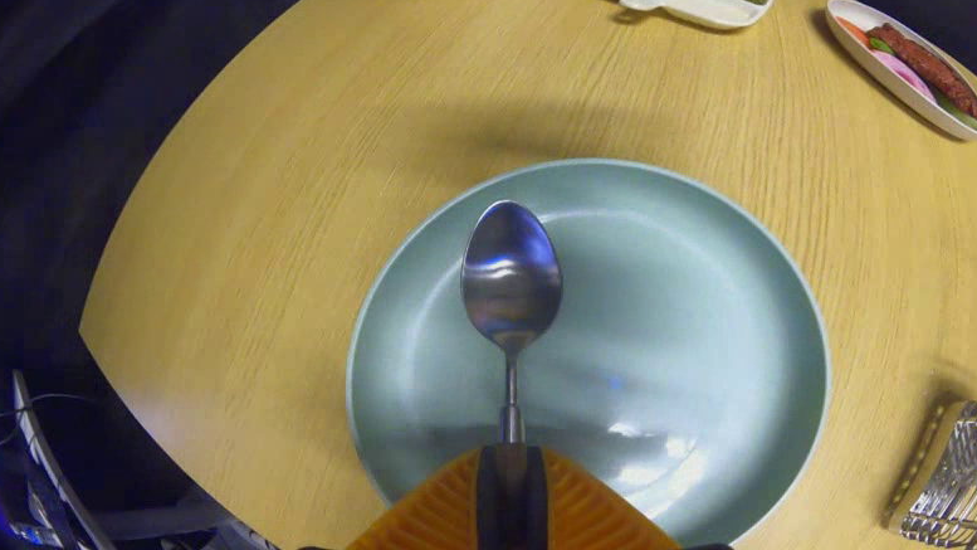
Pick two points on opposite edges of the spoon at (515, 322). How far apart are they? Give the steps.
Actual span ≈ 3.4 cm
Edges: (470, 322), (552, 322)
Span in the image = 552 - 470 = 82 px
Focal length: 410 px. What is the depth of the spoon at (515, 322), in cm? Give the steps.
Distance from the camera = focal length * actual span / span in the image = 410 * 3.4 / 82 = 17.0 cm
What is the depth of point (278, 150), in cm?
26.5
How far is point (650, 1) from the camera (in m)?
0.229
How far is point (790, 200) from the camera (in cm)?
18.6
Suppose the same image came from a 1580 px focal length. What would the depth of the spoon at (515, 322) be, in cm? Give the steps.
Distance from the camera = focal length * actual span / span in the image = 1580 * 3.4 / 82 = 65.5 cm
